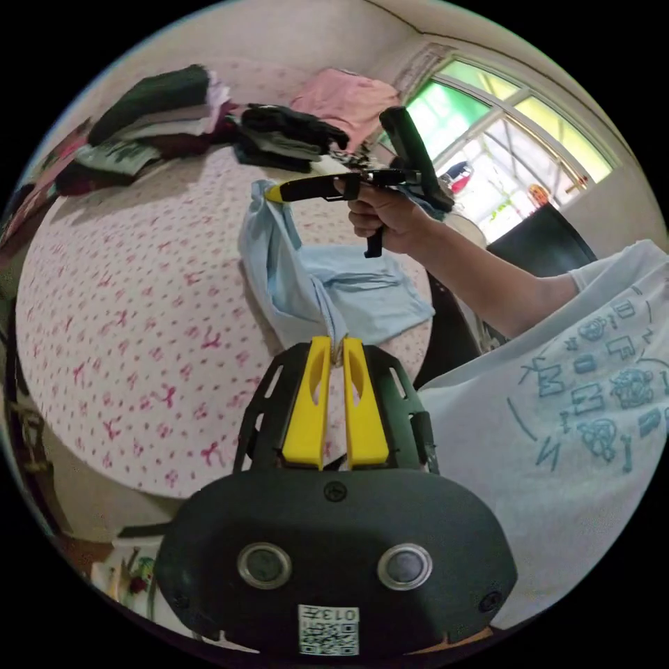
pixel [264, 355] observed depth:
247 millimeters
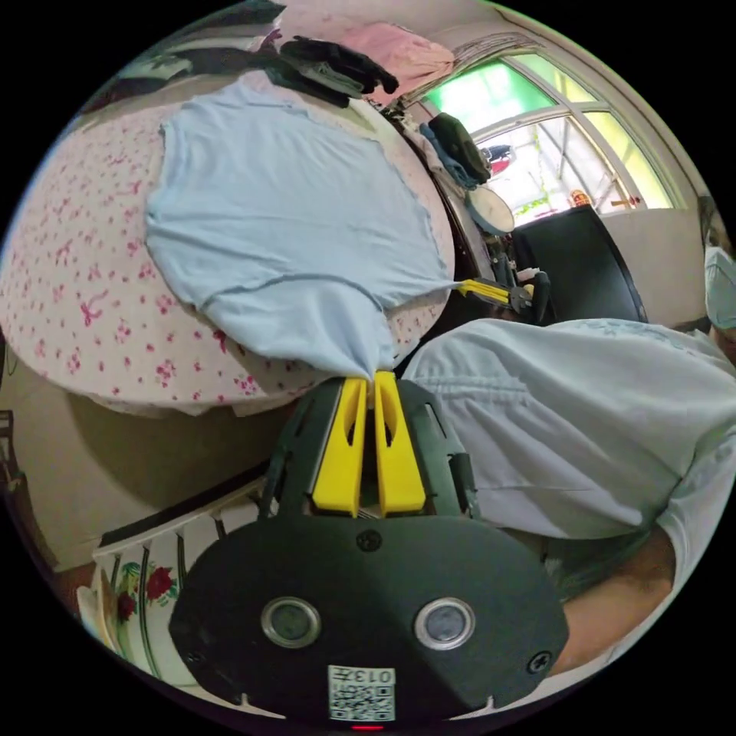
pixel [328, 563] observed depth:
40 millimeters
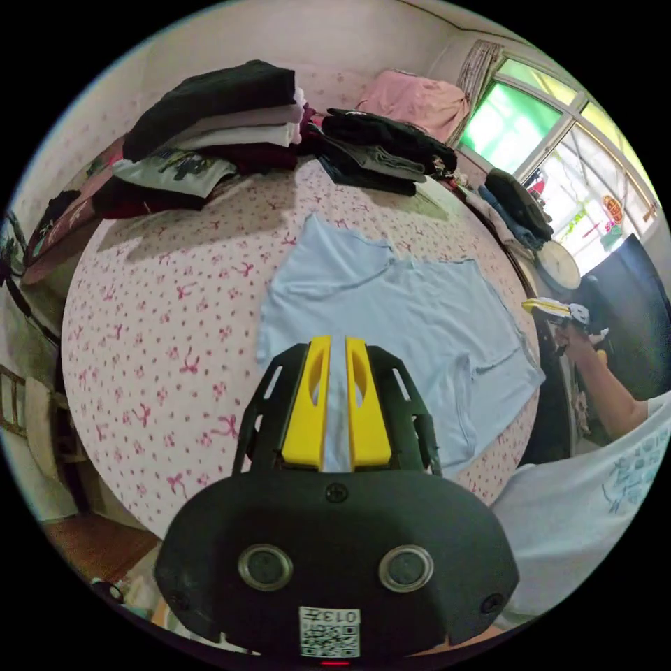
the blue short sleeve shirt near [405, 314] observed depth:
277 millimeters
